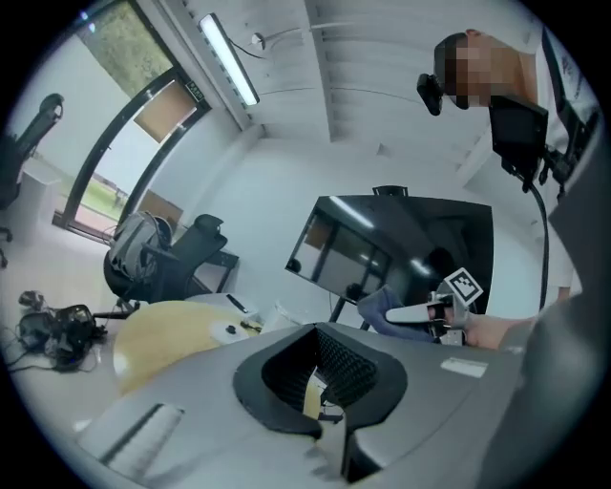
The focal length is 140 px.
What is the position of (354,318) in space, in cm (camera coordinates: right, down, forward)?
(36.1, 57.9, 102.9)

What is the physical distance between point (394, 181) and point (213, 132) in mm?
2673

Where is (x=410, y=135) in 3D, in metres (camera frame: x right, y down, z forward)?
(1.195, -1.297, 1.236)

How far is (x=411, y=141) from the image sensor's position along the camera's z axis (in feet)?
4.224

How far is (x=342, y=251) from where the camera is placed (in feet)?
2.948

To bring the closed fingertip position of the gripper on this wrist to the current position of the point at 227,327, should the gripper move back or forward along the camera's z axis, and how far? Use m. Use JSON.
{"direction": "forward", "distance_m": 0.331}

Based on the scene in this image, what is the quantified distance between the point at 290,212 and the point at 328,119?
1.250 metres

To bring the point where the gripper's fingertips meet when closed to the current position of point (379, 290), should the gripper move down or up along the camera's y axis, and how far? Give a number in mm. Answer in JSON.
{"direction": "down", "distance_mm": 40}

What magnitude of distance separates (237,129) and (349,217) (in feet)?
8.476

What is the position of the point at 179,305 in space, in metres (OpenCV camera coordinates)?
(-0.481, 0.226, 0.407)

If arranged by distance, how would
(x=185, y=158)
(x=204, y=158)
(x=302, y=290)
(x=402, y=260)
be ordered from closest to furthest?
(x=402, y=260) → (x=302, y=290) → (x=185, y=158) → (x=204, y=158)

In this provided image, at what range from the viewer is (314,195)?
4.830 feet

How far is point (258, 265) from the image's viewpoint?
4.604 feet

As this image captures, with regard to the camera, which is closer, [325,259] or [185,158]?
[325,259]

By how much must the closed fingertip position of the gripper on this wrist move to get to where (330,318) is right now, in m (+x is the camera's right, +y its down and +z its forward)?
(0.137, 0.431, 0.767)

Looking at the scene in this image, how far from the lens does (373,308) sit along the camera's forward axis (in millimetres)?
247

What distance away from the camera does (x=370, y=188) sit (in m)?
1.351

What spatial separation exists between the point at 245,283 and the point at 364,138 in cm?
229.3

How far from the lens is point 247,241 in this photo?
4.960 ft

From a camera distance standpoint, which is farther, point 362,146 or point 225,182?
point 225,182

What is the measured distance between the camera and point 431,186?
47.63 inches

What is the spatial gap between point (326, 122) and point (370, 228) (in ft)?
4.952

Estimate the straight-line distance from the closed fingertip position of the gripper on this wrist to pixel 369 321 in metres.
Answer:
0.198

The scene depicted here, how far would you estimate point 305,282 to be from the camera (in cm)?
124.8

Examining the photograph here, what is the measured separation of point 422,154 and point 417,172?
13.72 inches

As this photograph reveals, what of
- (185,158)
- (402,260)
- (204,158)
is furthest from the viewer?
(204,158)
